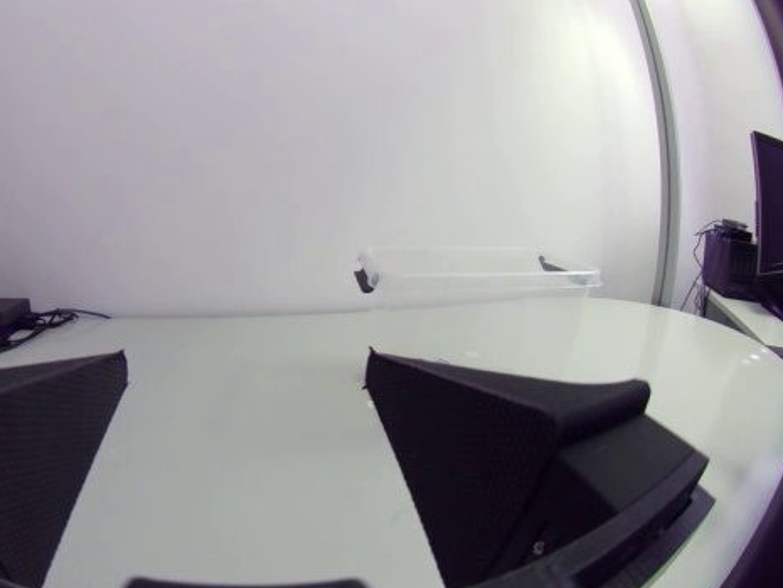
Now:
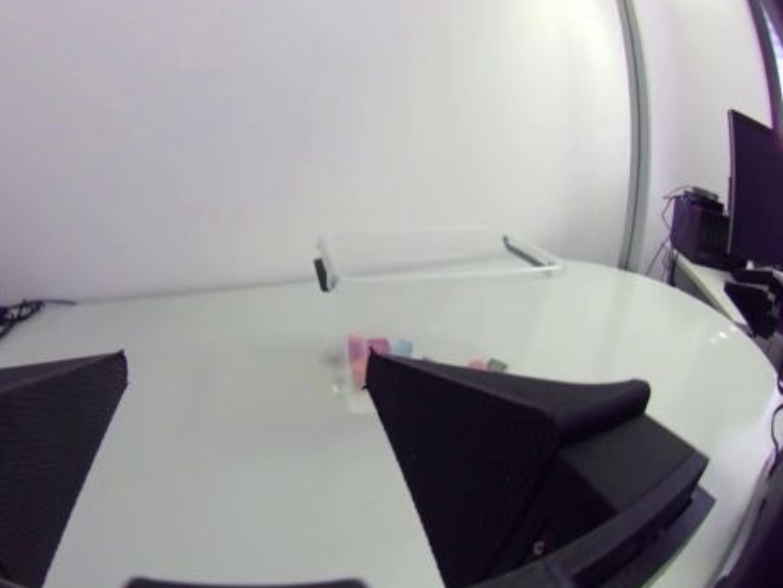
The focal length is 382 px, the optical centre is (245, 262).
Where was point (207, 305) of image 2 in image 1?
[243, 327]
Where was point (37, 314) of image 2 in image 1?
[70, 323]
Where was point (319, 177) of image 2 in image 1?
[360, 206]
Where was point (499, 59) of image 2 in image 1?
[534, 95]
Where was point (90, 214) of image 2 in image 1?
[132, 229]
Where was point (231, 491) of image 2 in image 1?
[255, 494]
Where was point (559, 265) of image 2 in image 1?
[594, 280]
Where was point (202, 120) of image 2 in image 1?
[249, 144]
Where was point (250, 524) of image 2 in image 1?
[272, 529]
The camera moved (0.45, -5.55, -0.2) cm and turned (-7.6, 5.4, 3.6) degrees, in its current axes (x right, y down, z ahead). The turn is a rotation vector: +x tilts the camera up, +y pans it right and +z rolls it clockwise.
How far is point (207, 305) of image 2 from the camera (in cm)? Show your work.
Match in image 1: (243, 327)
Lens distortion: small
With the camera's turn undone = (243, 327) rotated by (7.6, -5.4, -3.6) degrees = (210, 277)
Disparity in y = 277 - 305 = -28 px
Pixels from centre = 277 - 262 = 15 px
Depth = (focal length * move down - pixels from centre * move ahead) / disparity = (382 * (-5.55) - 15 * (-0.2)) / (-28) = (-2120.1 - (-3)) / (-28) = -2117.1 / (-28) = 75.6 cm
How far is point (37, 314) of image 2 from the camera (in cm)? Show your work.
Match in image 1: (70, 323)
Lens distortion: too large to triangulate
Estimated depth ≈ 75.2 cm
